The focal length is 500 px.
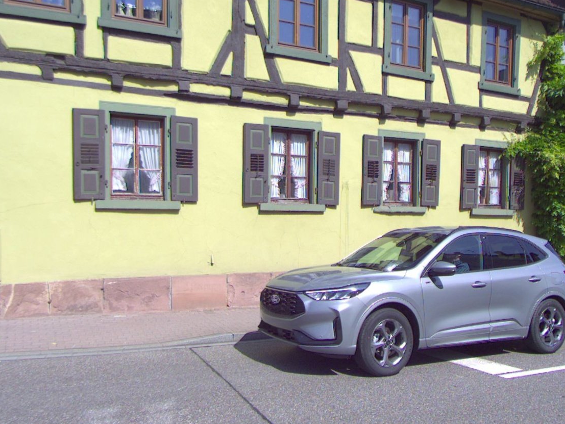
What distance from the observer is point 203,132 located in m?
8.87

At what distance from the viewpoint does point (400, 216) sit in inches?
425

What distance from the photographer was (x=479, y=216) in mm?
11829

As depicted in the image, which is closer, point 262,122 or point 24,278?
point 24,278

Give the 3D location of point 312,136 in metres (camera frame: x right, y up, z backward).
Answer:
(0.58, 1.40, -9.86)

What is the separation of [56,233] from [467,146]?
875cm

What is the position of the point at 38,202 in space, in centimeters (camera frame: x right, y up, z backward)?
(-375, 14, -770)

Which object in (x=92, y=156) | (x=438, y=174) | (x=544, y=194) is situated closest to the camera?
(x=92, y=156)

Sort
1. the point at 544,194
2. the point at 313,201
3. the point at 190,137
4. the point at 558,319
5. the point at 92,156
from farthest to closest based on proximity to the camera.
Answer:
the point at 544,194 > the point at 313,201 > the point at 190,137 > the point at 92,156 > the point at 558,319

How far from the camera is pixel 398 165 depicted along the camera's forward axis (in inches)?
434

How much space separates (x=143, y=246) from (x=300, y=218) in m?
3.04

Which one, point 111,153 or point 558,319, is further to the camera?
point 111,153

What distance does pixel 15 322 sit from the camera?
733 cm

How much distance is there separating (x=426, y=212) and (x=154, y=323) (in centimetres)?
643

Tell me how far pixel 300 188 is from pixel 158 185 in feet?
9.24

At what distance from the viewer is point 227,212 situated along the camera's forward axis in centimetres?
908

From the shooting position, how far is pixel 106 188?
8165mm

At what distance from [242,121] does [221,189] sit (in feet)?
4.10

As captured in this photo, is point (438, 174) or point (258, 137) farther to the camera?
point (438, 174)

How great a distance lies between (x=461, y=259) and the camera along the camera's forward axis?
22.1 ft

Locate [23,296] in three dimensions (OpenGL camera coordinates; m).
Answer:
(-3.93, -1.24, -7.56)

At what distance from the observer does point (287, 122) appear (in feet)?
31.4

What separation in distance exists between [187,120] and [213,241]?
6.80 feet
